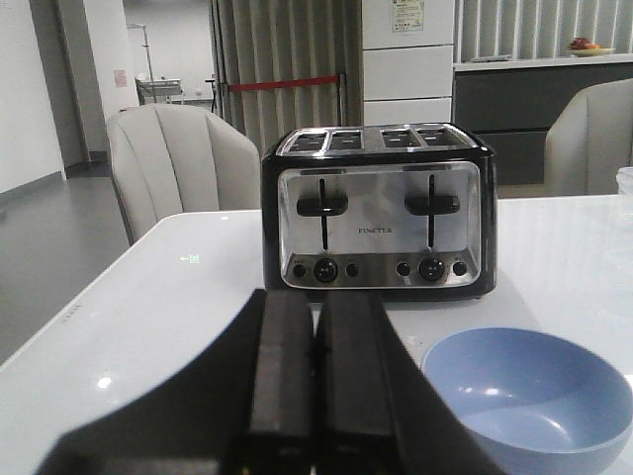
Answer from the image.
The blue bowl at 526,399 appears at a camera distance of 37.5 centimetres.
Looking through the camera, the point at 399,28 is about 307.1 centimetres away.
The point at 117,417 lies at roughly 6.8 centimetres from the camera.
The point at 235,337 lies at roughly 9.3 centimetres from the camera.
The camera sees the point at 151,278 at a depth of 66.1 centimetres.
